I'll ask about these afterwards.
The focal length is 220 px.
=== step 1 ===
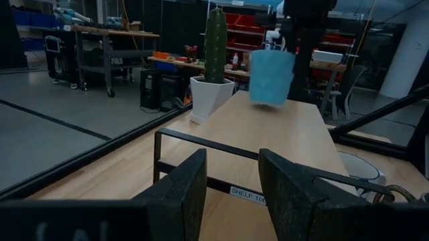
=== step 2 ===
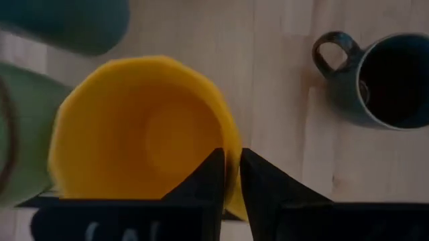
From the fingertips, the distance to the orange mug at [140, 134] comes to 6.9 centimetres.
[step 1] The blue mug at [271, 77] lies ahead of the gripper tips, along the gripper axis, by 30.8 centimetres.
